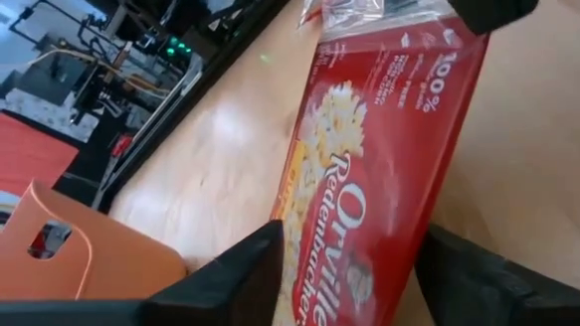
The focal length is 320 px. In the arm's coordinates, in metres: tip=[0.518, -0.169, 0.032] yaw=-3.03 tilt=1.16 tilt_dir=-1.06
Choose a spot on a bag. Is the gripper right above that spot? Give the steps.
Bag: at (378, 179)
Spot straight below the gripper: (350, 238)
Error right in the picture ≈ 0.020 m
Error up in the picture ≈ 0.008 m
Picture right, in the arm's axes = (cos(yaw), sin(yaw)) = (cos(-3.03), sin(-3.03)) = (-0.994, -0.111)
Picture up, in the arm's axes = (-sin(yaw), cos(yaw)) = (0.111, -0.994)
Move = error right × picture right + error up × picture up = 0.020 × (-0.994, -0.111) + 0.008 × (0.111, -0.994) = (-0.019, -0.010) m
New position = tip + move = (0.518, -0.169) + (-0.019, -0.010) = (0.499, -0.179) m
Distance to move = √((-0.019)² + (-0.010)²) = 0.021 m
Lined up (within 0.02 m)? 0.021 ≥ 0.02, so no
